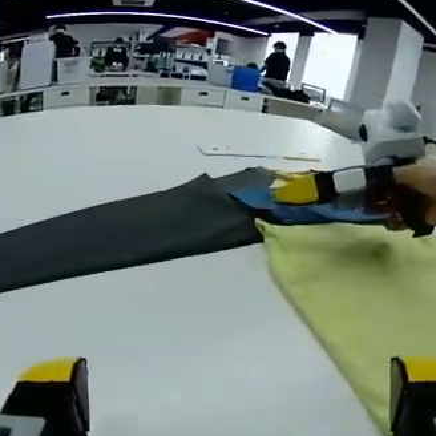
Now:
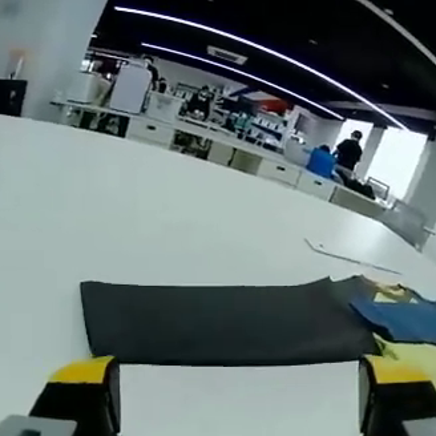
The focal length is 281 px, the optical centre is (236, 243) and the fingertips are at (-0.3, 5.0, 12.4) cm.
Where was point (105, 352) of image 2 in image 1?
out of view
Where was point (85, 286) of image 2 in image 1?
out of view
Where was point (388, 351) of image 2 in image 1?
[270, 234]
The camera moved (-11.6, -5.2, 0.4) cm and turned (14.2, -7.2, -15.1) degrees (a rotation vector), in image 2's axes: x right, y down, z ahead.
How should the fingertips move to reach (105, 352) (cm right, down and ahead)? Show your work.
In image 1: out of view, so can't triangulate
Depth by eye ≈ 17.1 cm
Right of the camera ≈ -9.2 cm
Down from the camera ≈ 7.7 cm
Offset = (right, down, depth) - fingertips = (-9.2, 7.7, 17.1) - (-0.3, 5.0, 12.4) = (-8.9, 2.7, 4.7) cm
Is that point where the fingertips would close? no
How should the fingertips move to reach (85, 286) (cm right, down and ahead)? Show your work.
In image 1: out of view, so can't triangulate
Depth by eye ≈ 22.2 cm
Right of the camera ≈ -13.4 cm
Down from the camera ≈ 3.8 cm
Offset = (right, down, depth) - fingertips = (-13.4, 3.8, 22.2) - (-0.3, 5.0, 12.4) = (-13.1, -1.2, 9.8) cm
Is that point where the fingertips would close? no
